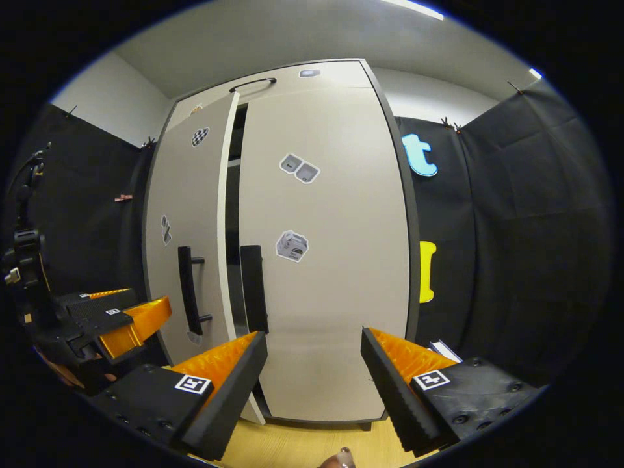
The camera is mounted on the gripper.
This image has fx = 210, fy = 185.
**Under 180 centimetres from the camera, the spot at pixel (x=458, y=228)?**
yes

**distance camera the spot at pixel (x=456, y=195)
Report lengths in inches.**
33.7 inches

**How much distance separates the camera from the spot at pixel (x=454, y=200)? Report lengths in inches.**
33.7 inches

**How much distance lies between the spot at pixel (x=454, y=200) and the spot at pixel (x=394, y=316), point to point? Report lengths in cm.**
91.4 centimetres

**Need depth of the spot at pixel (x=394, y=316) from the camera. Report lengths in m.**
0.253 metres

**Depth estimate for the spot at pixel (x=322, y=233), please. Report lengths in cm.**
26.9 centimetres

